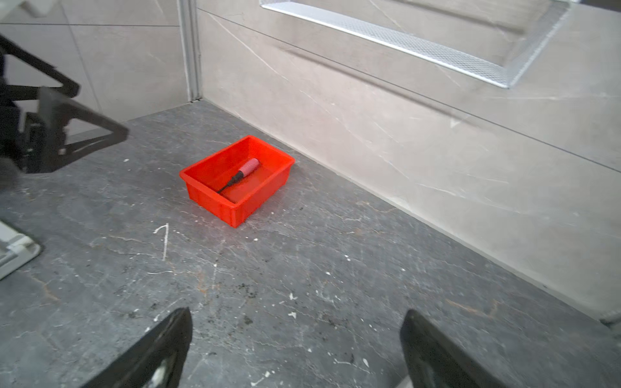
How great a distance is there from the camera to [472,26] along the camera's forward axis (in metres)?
0.357

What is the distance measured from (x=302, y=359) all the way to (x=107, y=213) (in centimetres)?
38.2

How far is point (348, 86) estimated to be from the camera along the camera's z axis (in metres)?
0.500

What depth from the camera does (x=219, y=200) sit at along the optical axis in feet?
1.176

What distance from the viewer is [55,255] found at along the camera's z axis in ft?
1.013

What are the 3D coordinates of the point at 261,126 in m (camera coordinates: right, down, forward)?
(-0.118, -0.195, 0.693)

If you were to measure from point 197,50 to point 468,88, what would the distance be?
28.84 inches

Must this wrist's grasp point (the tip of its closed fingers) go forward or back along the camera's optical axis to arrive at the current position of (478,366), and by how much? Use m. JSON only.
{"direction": "back", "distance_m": 0.030}

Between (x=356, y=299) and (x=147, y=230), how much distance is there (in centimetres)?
35.8

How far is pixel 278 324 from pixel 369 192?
14.27 inches

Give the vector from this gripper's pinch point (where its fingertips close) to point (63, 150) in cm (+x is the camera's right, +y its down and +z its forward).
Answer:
(-21.6, -8.7, 10.7)

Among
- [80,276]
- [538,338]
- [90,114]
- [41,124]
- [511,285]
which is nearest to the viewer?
[41,124]

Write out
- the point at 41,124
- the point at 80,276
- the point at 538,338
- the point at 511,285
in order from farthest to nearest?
1. the point at 511,285
2. the point at 538,338
3. the point at 80,276
4. the point at 41,124

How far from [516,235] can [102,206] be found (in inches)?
31.62

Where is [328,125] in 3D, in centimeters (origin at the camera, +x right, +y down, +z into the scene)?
(7.8, -16.2, 57.0)

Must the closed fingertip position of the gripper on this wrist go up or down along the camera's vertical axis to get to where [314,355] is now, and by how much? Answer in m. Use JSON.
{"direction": "down", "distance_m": 0.150}

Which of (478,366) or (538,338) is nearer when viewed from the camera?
(478,366)

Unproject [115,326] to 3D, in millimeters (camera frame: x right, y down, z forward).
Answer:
(-224, 154, 267)

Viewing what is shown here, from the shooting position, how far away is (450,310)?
36.6 centimetres

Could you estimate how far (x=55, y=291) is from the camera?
279mm

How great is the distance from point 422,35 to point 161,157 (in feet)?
1.887

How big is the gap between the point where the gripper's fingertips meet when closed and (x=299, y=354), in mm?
238

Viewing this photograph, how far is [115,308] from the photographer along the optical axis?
278 millimetres

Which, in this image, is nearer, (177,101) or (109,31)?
(109,31)

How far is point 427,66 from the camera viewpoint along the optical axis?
41.2 centimetres

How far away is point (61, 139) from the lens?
19.2 centimetres

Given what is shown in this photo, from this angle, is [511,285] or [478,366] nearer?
[478,366]
